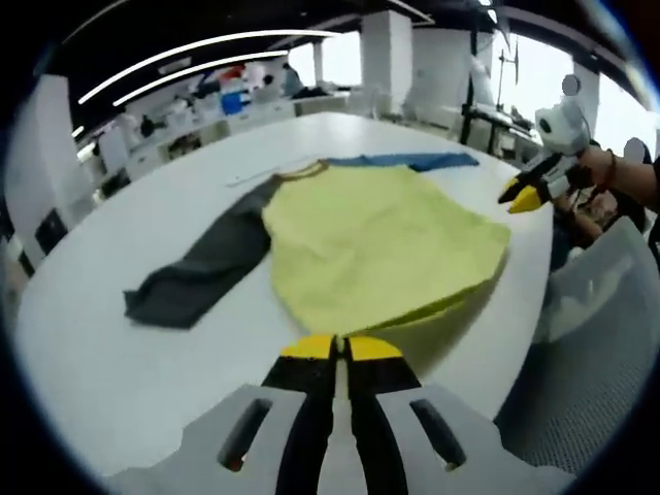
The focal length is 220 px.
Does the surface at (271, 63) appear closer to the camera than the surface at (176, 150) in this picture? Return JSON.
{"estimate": false}
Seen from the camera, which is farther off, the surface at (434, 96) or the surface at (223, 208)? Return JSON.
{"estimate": "surface at (434, 96)"}
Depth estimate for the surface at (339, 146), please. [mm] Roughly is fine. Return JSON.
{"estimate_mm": 588}
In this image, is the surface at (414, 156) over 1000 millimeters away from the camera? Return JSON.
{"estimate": false}
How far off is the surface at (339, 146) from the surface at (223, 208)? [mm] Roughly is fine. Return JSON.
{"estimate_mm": 376}
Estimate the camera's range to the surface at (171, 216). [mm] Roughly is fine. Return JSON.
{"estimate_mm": 366}
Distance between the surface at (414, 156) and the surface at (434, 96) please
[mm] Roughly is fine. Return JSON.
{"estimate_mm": 4731}
